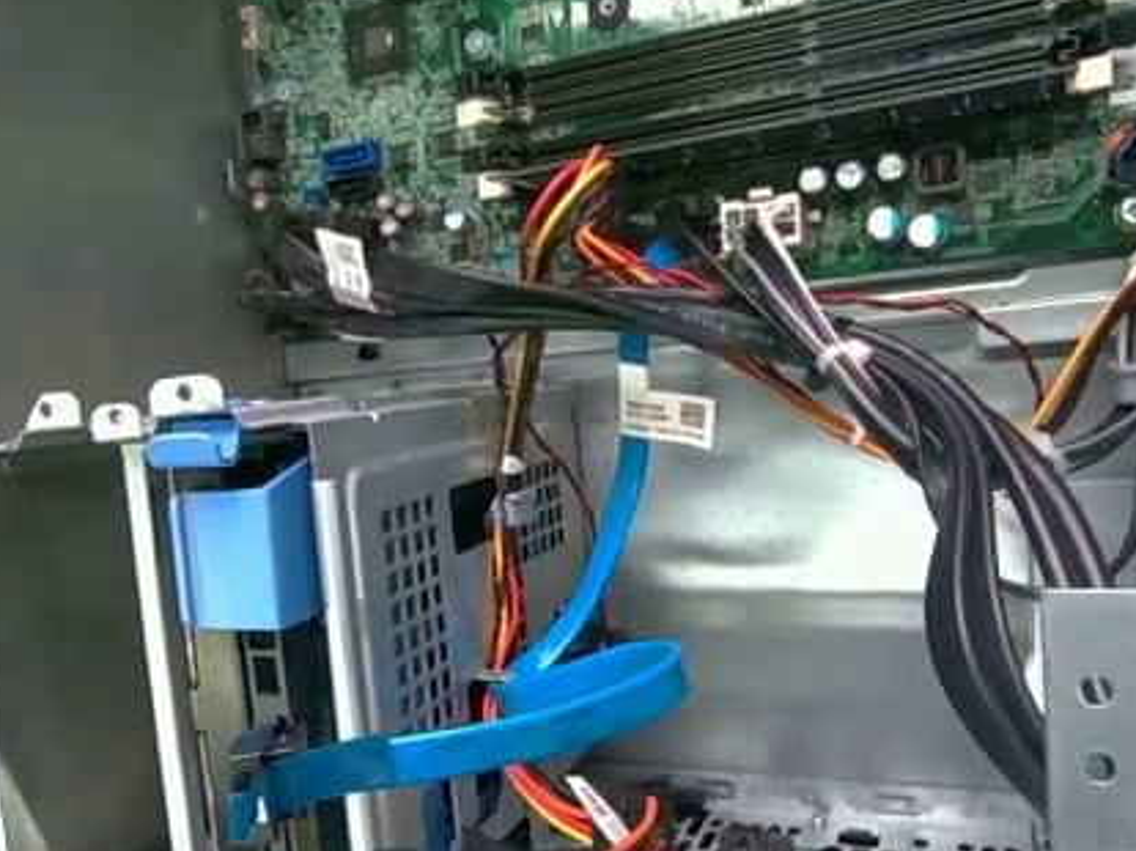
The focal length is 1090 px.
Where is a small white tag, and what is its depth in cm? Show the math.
Pixel: (347, 267)
Endpoints: (336, 234), (357, 308)
Size in the image = √((357 − 336)² + (308 − 234)²) = 77 px
True size ≈ 1.9 cm
Distance from the camera = focal length × true size ÷ size in the image = 1090 × 1.9 ÷ 77 = 26.9 cm
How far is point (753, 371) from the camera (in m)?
0.259
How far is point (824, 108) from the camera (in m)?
0.266
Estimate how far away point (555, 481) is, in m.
0.296
